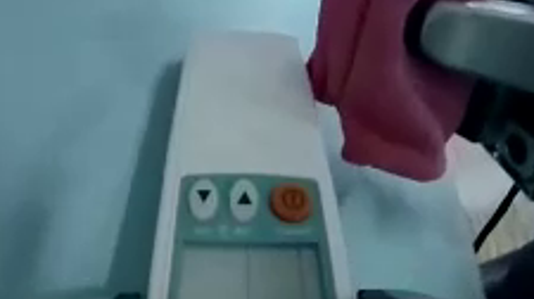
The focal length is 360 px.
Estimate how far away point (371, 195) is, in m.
0.193
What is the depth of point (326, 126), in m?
0.206
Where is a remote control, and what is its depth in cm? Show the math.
Position in the image: (245, 238)
Edge pixels: (155, 231), (340, 231)
Apparent size = 340 - 155 = 185 px
Physical size ≈ 5.2 cm
Distance = focal length × physical size / apparent size = 360 × 5.2 / 185 = 10.1 cm
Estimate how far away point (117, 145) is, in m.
0.135
